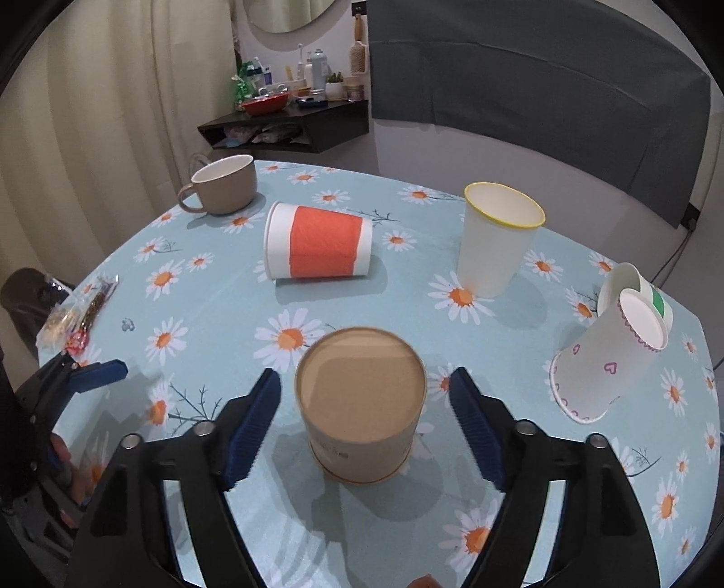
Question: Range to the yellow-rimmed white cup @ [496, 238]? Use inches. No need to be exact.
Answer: Approximately 8 inches

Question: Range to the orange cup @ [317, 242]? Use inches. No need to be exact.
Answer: Approximately 9 inches

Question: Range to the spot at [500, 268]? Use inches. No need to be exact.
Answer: Approximately 8 inches

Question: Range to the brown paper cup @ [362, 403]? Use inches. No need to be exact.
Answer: Approximately 4 inches

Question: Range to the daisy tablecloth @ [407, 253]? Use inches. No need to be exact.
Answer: Approximately 11 inches

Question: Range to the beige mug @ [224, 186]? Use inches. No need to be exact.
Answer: Approximately 13 inches

